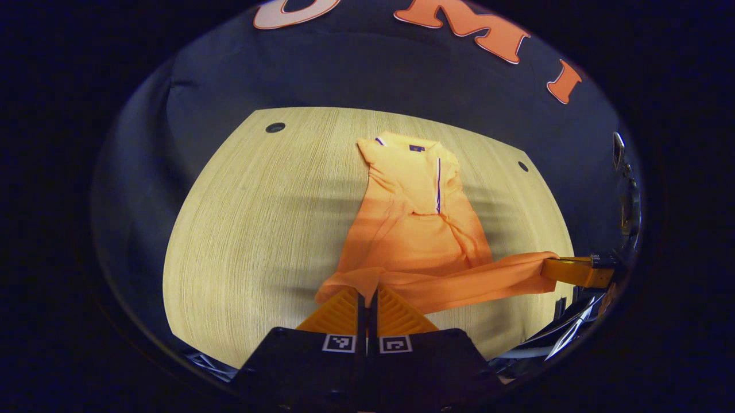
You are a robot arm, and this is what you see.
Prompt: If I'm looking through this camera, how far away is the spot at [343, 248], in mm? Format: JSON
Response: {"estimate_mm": 272}

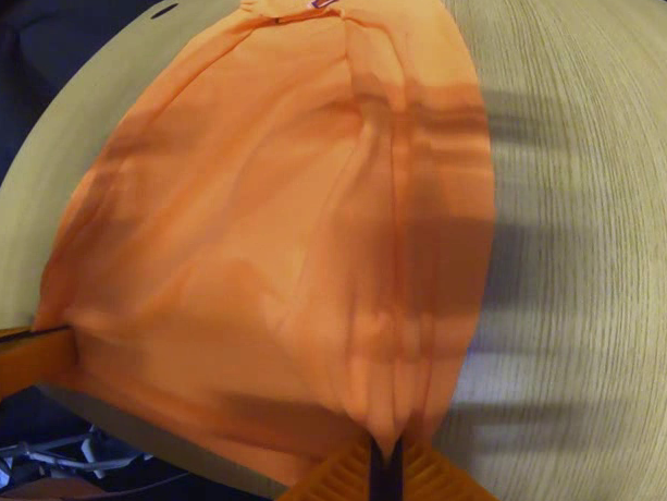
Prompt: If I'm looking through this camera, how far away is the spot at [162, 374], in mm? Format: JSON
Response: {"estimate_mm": 159}

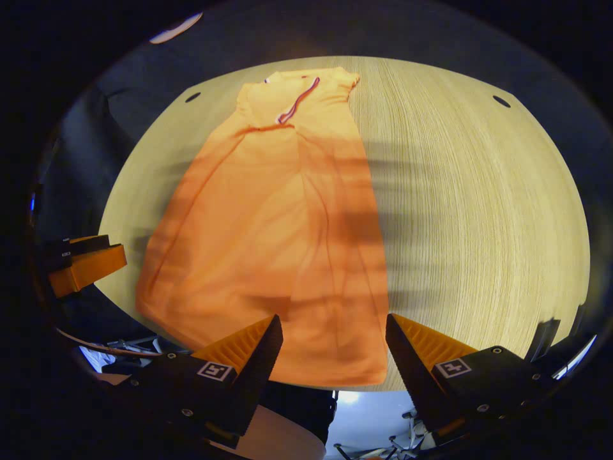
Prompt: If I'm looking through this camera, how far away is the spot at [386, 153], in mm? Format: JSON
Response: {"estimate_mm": 223}

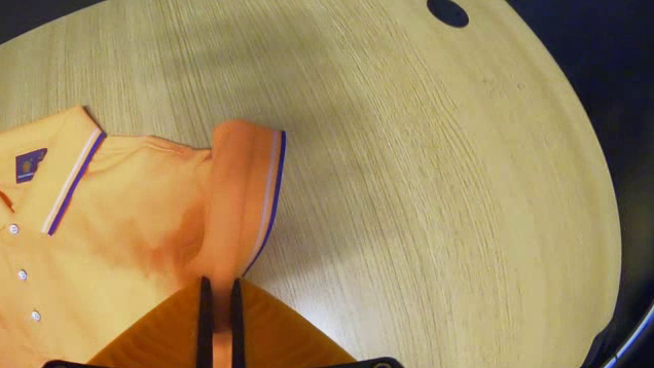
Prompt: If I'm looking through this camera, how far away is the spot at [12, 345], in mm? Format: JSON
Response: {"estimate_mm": 147}

